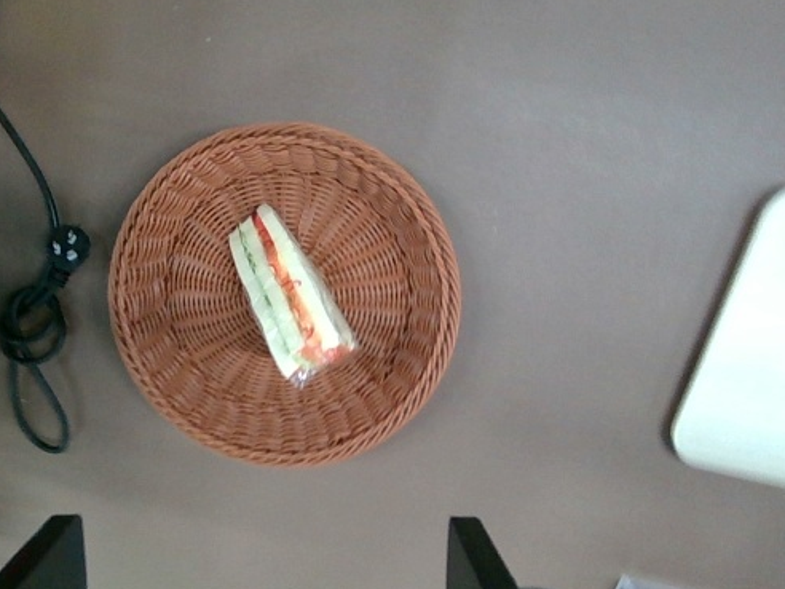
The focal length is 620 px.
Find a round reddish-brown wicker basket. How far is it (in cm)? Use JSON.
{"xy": [185, 334], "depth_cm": 56.7}
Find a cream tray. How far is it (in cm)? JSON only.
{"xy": [761, 366], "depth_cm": 56.7}
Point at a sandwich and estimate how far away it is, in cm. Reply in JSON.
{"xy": [289, 294], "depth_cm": 46.9}
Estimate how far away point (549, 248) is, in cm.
54.8
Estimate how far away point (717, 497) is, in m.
0.608
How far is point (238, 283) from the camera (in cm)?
54.3
